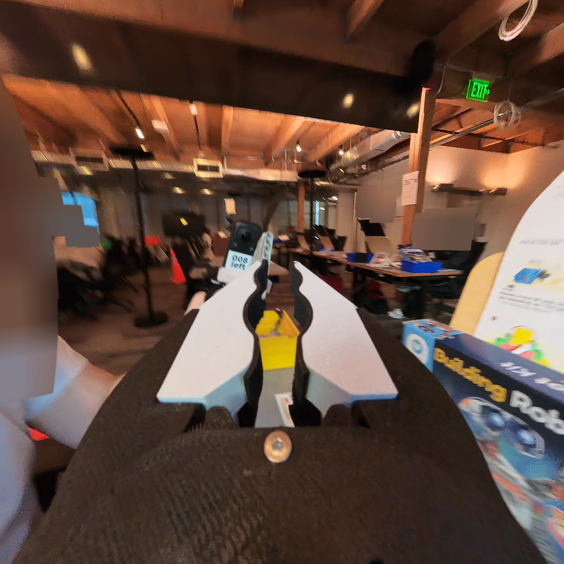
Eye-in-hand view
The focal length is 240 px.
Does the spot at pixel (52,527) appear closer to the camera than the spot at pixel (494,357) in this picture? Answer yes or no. yes
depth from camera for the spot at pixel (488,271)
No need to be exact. 40 centimeters
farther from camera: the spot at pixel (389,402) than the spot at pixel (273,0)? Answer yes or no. no
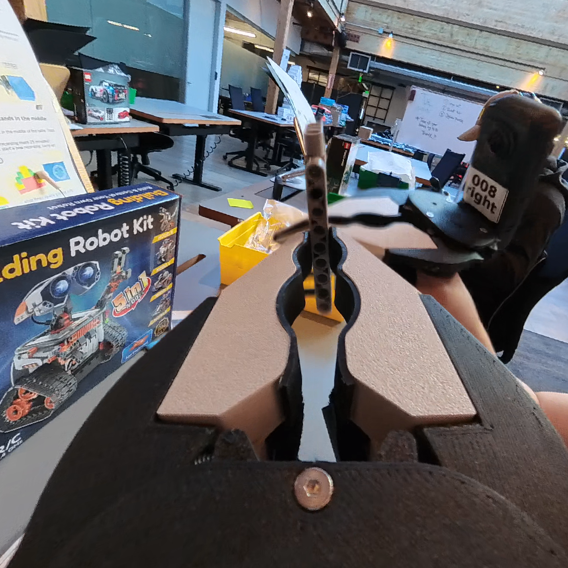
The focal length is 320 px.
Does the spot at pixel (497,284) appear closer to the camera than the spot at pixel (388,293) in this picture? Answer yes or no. no
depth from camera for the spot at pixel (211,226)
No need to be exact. 96 centimeters
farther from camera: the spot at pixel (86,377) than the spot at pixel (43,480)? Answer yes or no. yes
